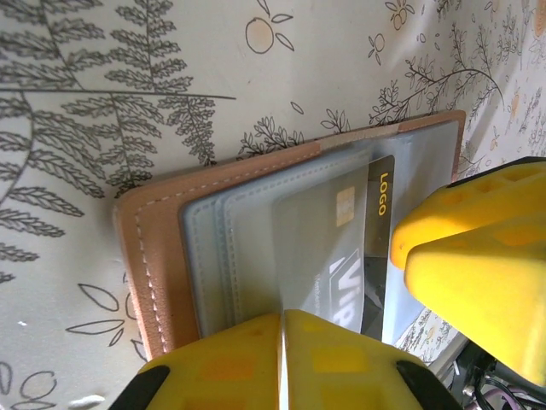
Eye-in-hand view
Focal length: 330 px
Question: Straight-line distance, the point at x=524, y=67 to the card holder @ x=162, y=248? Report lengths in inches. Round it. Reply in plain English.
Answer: I'd say 11in.

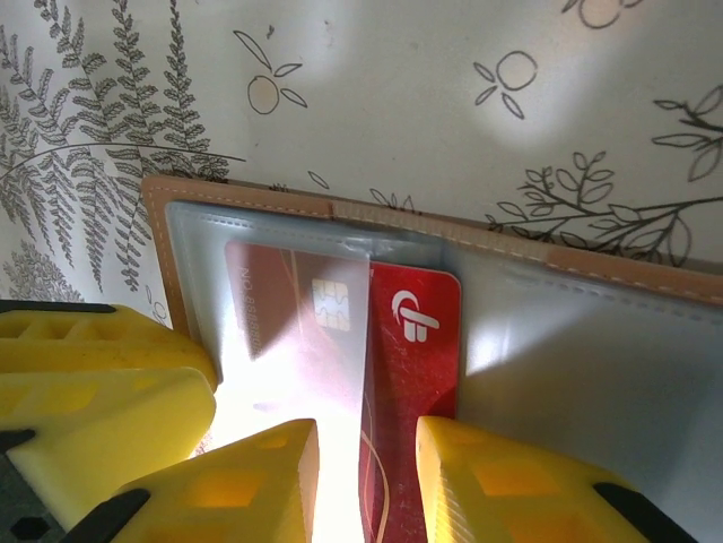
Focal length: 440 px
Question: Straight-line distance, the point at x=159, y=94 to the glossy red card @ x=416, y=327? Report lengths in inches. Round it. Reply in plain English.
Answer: I'd say 3in.

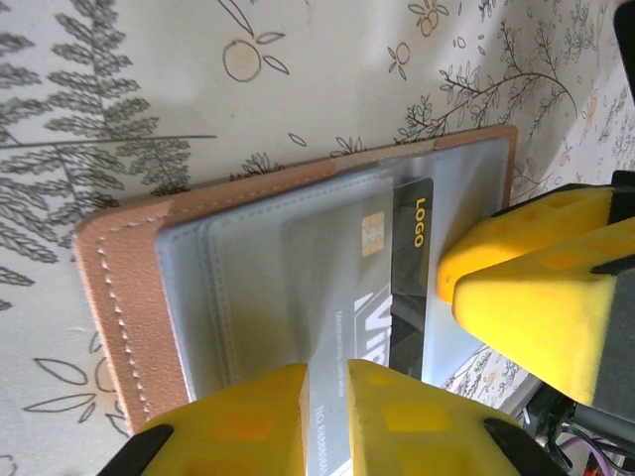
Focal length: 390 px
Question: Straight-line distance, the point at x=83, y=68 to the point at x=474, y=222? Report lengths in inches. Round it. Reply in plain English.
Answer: I'd say 5in.

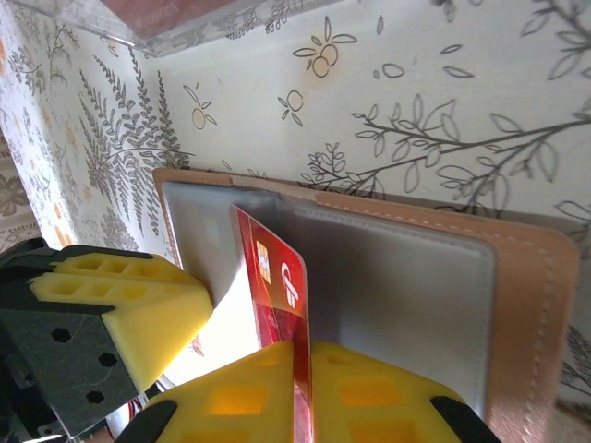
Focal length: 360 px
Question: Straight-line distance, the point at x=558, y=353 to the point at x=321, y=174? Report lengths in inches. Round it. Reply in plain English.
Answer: I'd say 3in.

